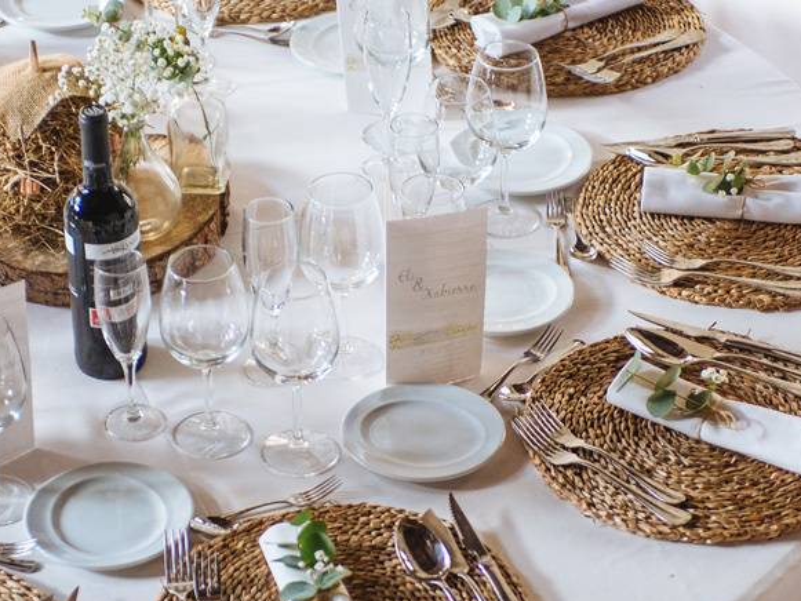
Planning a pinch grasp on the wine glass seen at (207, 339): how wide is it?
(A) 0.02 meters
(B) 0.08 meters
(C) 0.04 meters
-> B
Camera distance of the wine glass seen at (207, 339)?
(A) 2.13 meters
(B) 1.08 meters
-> A
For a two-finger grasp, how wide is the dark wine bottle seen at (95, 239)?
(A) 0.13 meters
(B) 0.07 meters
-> B
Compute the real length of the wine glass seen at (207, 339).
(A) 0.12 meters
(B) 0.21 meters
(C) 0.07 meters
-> B
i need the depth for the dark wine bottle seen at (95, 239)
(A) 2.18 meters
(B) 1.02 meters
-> A
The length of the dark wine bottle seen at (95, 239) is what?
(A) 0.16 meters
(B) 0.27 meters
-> B
